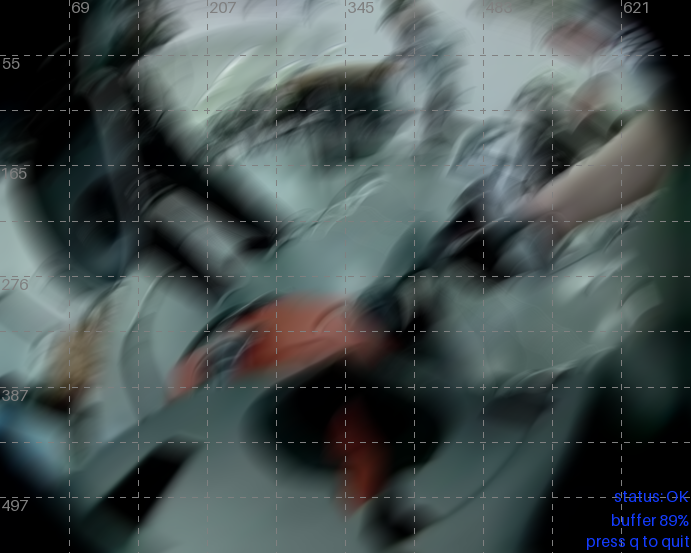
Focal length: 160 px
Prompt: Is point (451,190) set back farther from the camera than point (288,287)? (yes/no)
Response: yes

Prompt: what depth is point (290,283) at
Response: approximately 680 mm

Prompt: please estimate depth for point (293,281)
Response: approximately 685 mm

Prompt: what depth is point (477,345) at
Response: approximately 462 mm

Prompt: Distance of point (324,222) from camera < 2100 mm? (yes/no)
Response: yes

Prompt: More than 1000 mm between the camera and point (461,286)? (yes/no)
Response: no

